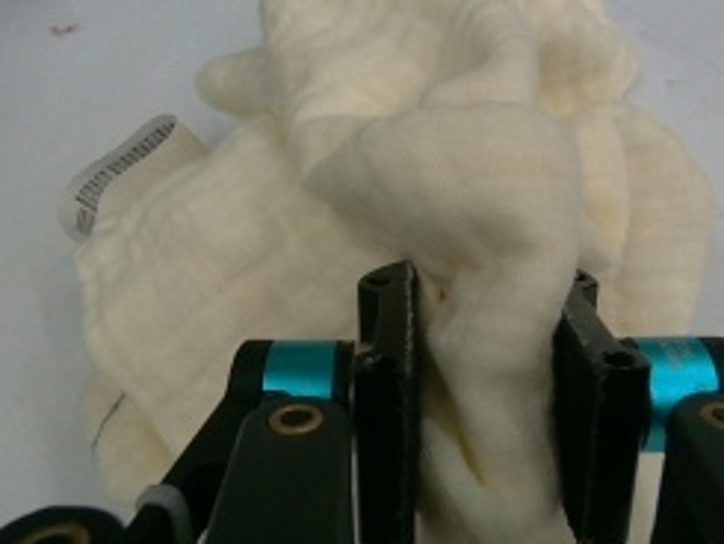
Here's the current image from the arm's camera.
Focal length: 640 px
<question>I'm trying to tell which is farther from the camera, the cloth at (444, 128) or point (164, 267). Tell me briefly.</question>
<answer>Point (164, 267), I'd say.</answer>
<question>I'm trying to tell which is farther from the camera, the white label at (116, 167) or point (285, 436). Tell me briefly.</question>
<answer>The white label at (116, 167), I'd say.</answer>
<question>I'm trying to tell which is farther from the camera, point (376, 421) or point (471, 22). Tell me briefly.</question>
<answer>Point (471, 22), I'd say.</answer>
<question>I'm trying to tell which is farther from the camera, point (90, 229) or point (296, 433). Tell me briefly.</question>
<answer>Point (90, 229), I'd say.</answer>
